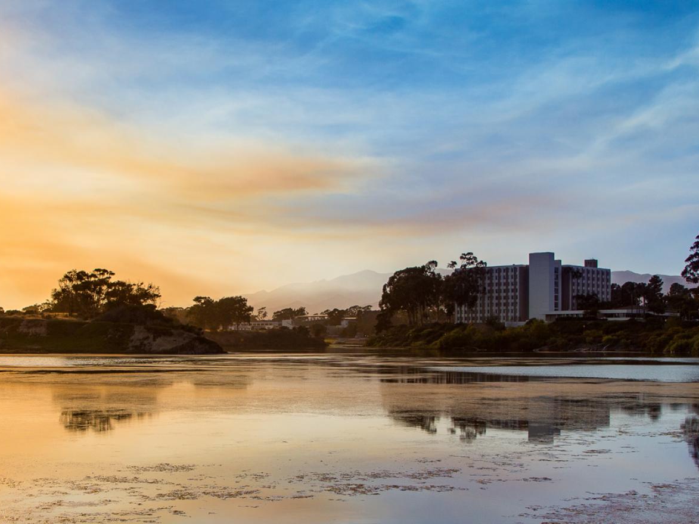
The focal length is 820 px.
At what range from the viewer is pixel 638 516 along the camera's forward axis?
12542 mm

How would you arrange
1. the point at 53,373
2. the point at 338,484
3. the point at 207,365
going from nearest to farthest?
the point at 338,484 < the point at 53,373 < the point at 207,365

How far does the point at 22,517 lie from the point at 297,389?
2725 cm

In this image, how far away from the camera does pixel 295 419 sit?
2506 centimetres

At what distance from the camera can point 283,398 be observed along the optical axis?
33330 mm

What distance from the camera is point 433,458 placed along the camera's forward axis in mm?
17675

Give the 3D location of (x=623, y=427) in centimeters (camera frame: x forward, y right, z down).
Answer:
(2358, 757, 462)

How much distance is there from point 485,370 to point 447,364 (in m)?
13.5

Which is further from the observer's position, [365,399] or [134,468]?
[365,399]

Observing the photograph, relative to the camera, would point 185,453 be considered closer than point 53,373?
Yes

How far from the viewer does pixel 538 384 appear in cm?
4390

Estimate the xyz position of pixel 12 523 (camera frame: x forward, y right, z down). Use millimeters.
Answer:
(11232, -4745, 3684)

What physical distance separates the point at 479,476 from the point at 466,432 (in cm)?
646

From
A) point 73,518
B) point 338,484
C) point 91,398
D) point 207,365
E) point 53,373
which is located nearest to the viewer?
point 73,518

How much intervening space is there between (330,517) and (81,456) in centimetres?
748

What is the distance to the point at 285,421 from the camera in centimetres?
2455

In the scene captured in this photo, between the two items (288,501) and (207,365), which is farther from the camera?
(207,365)

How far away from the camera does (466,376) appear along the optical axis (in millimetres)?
52627

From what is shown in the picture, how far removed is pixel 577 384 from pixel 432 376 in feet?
33.9

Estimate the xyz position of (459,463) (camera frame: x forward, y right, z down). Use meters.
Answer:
(16.98, 2.21, 4.11)

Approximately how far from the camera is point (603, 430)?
22989 millimetres

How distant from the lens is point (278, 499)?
13.3 m

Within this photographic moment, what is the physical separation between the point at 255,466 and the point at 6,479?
4.73 metres
